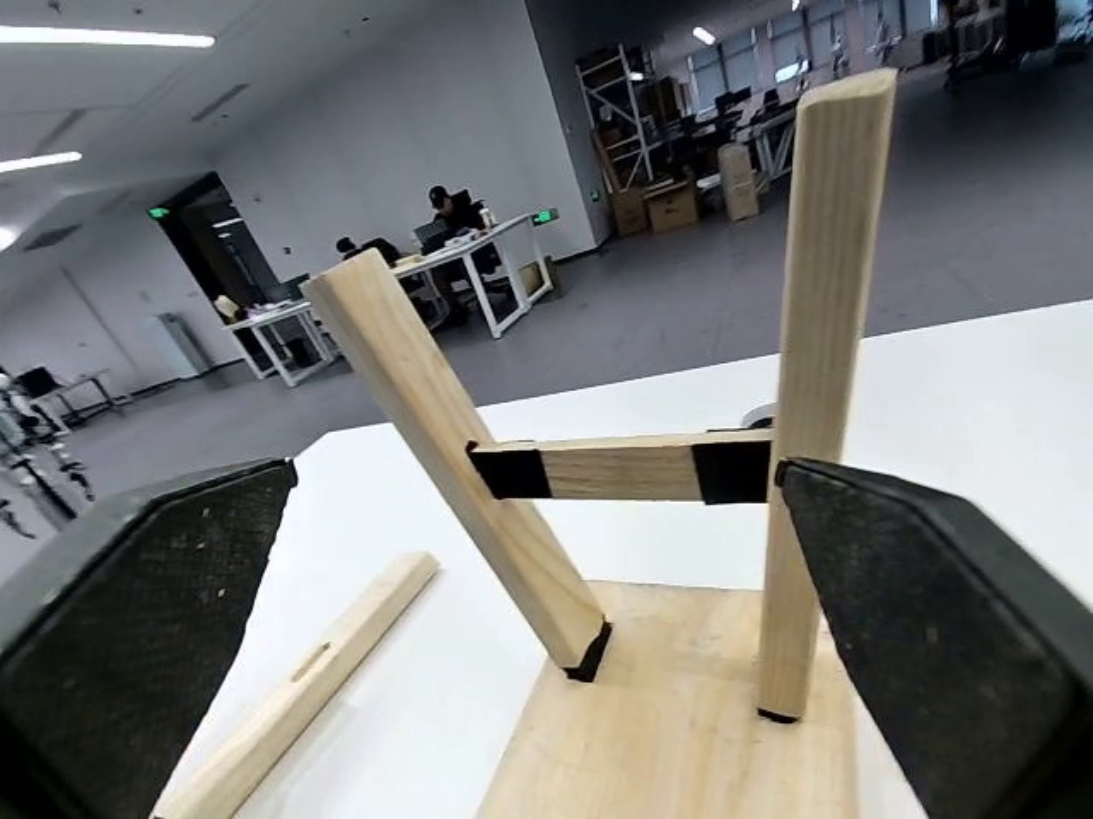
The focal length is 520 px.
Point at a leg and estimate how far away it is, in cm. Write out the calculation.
Pixel: (378, 328)
Edge pixels: (338, 267), (597, 661)
Span in pixels = sqrt((597 - 338)^2 + (661 - 267)^2) = 472 px
Real span ≈ 21.3 cm
Depth = focal length * real span / span in pixels = 520 * 21.3 / 472 = 23.5 cm
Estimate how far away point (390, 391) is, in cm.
22.1
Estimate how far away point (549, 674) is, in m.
0.260
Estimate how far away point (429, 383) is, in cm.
23.0
